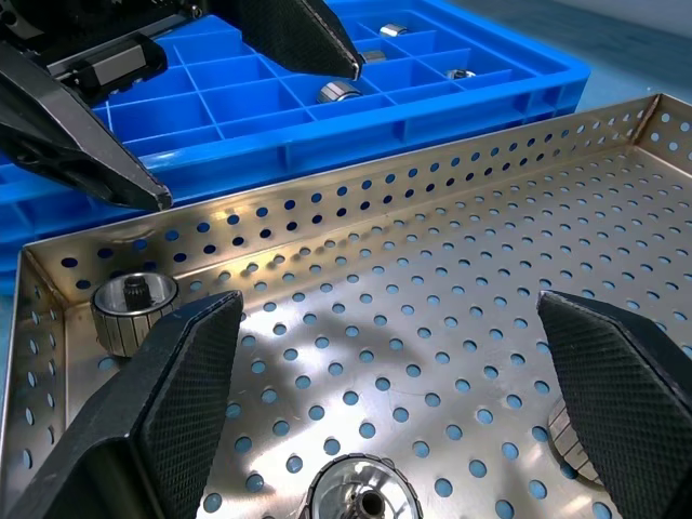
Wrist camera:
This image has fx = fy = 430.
### How far does the camera sit from pixel <634, 201>? Report lengths in millimeters.
270 mm

### Taking depth into account, what's the distance between pixel <634, 201> and pixel <666, 156>? Report lengths in millimeters.
70 mm

### how far away is pixel <497, 383> from the camera in this shot
Report lengths in millimeters.
178 mm

